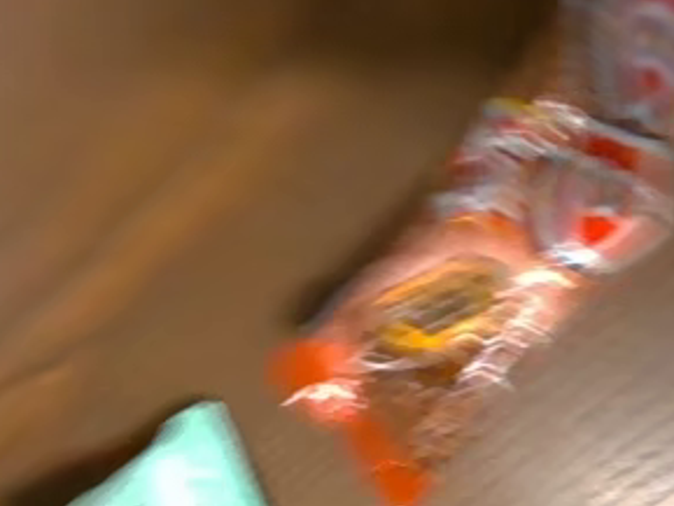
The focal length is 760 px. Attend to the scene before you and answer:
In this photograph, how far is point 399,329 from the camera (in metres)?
0.174

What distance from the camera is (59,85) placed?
23.0 centimetres

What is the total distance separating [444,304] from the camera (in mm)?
169

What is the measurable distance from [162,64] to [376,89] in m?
0.065

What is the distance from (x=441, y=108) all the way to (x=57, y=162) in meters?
0.121

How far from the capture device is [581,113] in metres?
0.162

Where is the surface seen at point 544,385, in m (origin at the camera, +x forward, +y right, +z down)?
(0.185, 0.051, 0.033)

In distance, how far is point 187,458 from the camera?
0.215 metres

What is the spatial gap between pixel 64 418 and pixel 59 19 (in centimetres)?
12.5

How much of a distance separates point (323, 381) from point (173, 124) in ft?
0.284

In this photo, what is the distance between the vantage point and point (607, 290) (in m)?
0.178

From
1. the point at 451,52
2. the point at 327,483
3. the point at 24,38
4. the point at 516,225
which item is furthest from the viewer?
the point at 24,38

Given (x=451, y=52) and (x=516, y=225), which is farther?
(x=451, y=52)

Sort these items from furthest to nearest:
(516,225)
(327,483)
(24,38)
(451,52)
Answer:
(24,38)
(327,483)
(451,52)
(516,225)

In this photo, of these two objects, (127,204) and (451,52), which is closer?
(451,52)

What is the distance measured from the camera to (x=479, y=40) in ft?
0.598

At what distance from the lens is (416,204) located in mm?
192

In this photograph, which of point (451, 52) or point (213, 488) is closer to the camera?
point (451, 52)

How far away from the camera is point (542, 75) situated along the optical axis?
17.1 centimetres

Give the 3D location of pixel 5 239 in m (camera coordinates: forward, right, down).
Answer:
(0.245, -0.108, -0.004)

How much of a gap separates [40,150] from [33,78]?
0.073 ft

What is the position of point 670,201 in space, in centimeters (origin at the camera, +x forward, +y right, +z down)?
(17.1, 7.5, -1.1)

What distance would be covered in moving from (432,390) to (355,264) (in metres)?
0.043
